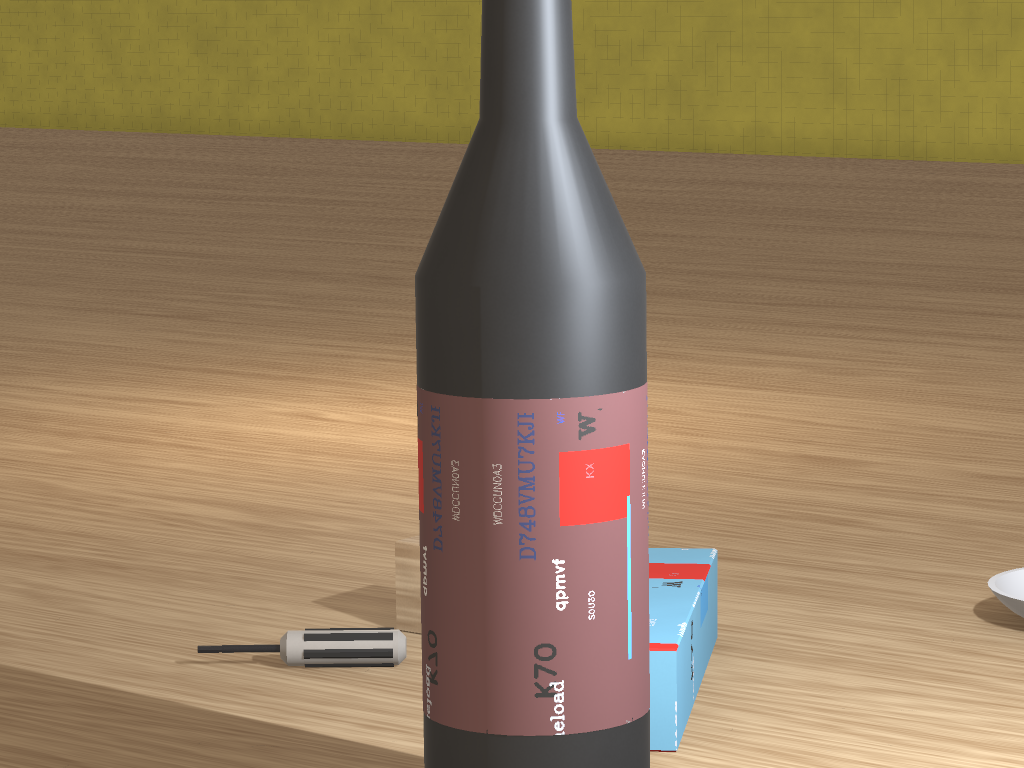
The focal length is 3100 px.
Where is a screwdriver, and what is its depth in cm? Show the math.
Location: (331, 647)
Opposite edges: (197, 648), (406, 648)
Size in the image = 406 - 197 = 209 px
Physical size ≈ 8.6 cm
Depth = focal length * physical size / size in the image = 3100 * 8.6 / 209 = 127.6 cm
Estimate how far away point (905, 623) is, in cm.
133.5
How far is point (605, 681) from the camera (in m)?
1.008
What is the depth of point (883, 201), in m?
3.347
